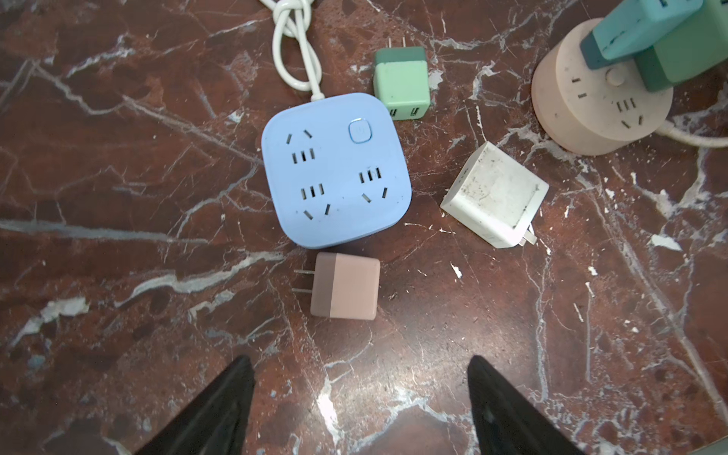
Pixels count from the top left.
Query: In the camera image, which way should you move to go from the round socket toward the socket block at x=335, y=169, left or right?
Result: left
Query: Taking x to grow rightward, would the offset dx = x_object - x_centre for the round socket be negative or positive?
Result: positive
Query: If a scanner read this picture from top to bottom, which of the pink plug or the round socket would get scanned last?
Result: the pink plug
